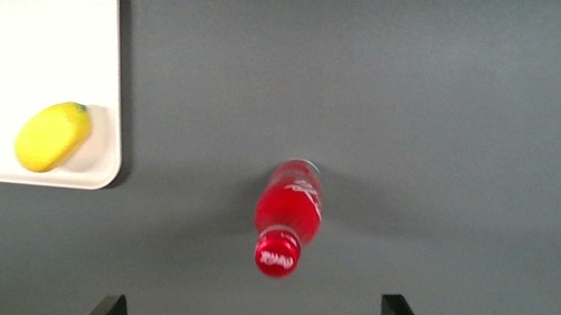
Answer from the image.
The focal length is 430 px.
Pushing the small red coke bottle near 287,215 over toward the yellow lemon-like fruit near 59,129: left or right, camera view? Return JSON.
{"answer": "left"}
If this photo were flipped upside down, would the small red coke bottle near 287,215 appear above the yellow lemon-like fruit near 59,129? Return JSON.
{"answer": "yes"}
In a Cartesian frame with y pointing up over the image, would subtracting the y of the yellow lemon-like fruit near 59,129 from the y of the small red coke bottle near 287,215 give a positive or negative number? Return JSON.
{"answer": "negative"}
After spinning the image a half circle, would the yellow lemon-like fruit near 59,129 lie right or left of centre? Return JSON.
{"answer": "right"}
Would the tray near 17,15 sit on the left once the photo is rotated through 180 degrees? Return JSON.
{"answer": "no"}
